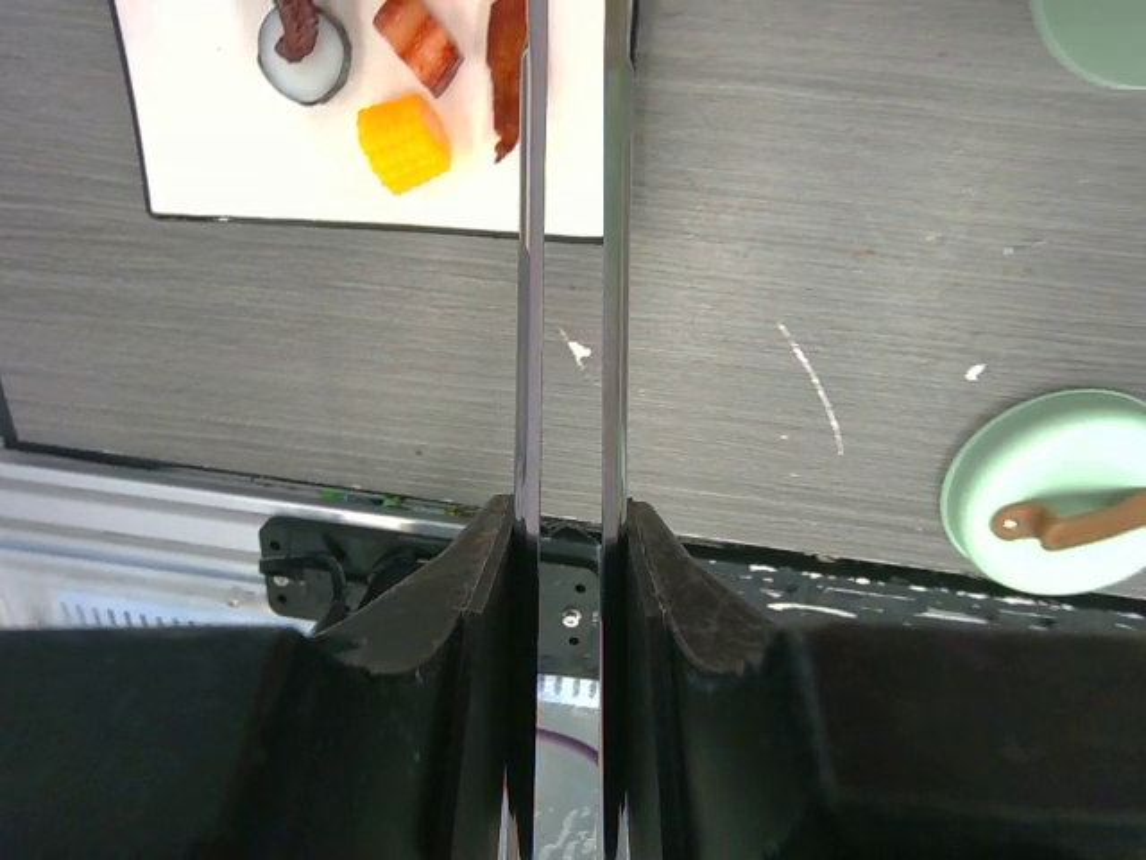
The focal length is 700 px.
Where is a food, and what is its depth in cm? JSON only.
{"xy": [403, 138], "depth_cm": 27.1}
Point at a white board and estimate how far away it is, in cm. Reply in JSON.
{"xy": [233, 151], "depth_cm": 30.1}
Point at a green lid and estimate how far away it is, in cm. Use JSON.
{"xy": [1068, 448], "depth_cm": 32.0}
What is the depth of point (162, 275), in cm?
35.0
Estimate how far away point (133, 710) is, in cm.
3.2
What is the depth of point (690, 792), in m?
0.07
